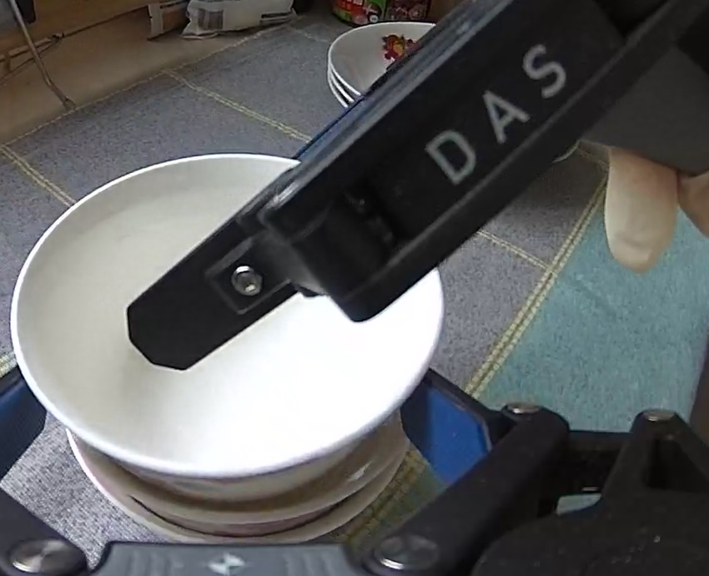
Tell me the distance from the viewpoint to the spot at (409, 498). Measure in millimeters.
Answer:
232
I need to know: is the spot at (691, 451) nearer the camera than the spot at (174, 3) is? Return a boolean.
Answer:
true
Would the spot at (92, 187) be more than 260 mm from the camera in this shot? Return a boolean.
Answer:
true
